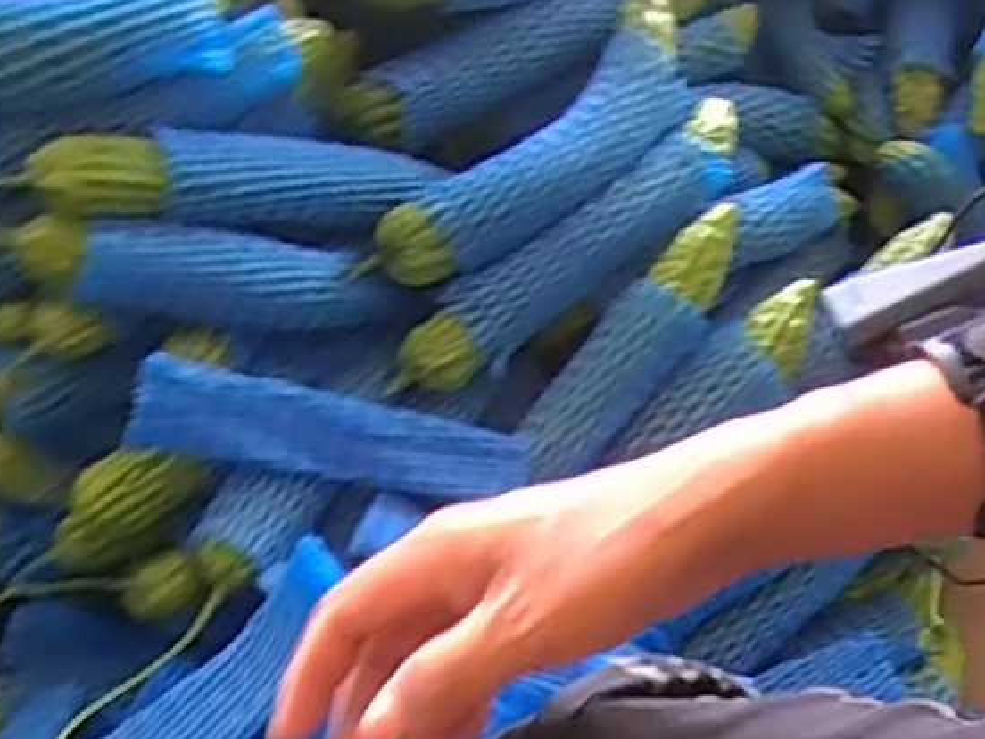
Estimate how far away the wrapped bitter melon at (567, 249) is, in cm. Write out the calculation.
Edge pixels: (398, 381), (737, 134)
Real size ≈ 29.1 cm
Apparent size = √((737 − 398)² + (381 − 134)²) = 419 px
Focal length ≈ 1130 px
Depth = focal length × real size / apparent size = 1130 × 29.1 / 419 = 78.5 cm
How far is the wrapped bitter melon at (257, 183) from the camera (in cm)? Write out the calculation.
Edge pixels: (25, 164), (421, 194)
Real size ≈ 24.4 cm
Apparent size = √((421 − 25)² + (194 − 164)²) = 397 px
Depth = focal length × real size / apparent size = 1130 × 24.4 / 397 = 69.5 cm
